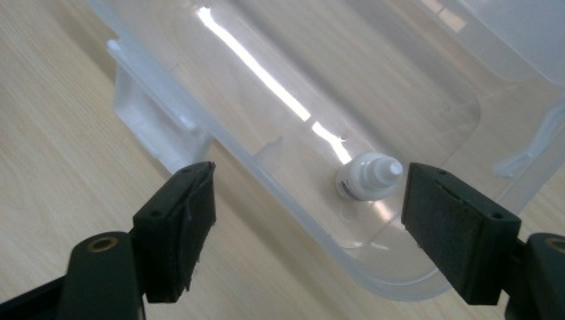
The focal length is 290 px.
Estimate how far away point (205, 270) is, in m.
0.219
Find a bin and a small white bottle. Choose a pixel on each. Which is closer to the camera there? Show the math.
Bin: at (347, 86), depth ≈ 24.1 cm
Small white bottle: at (368, 176), depth ≈ 16.4 cm
Comparison: 16.4 < 24.1
Closer to the camera: small white bottle
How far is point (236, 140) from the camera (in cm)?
23.4
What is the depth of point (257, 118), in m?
0.237
